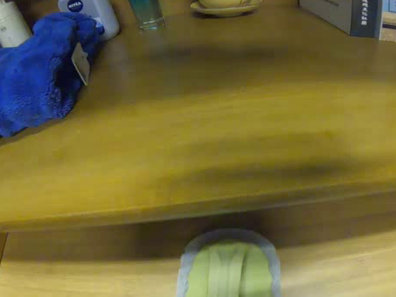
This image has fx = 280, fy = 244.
Prompt: the depth at the saucer near [226, 11] in mm? Reply in plain English.
Response: About 316 mm.

Prompt: Say the depth of the countertop near [227, 129]. In mm, please. Reply in plain English.
Response: 152 mm or so.

Prompt: camera to the blue cloth near [4, 90] distance pls
In mm, please. Reply in plain English.
Response: Close to 159 mm.

Prompt: If I'm looking through this camera, how far away is pixel [104, 110] in mm? Reply in plain English.
Response: About 193 mm.

Prompt: Which object lies further away from the lens, pixel [50, 40] or pixel [35, 200]? Reply in plain English.
Response: Pixel [50, 40], by depth.

Prompt: Distance from camera: which is greater, pixel [162, 29] or pixel [145, 140]? Reply in plain English.
Response: Pixel [162, 29] is the more distant one.

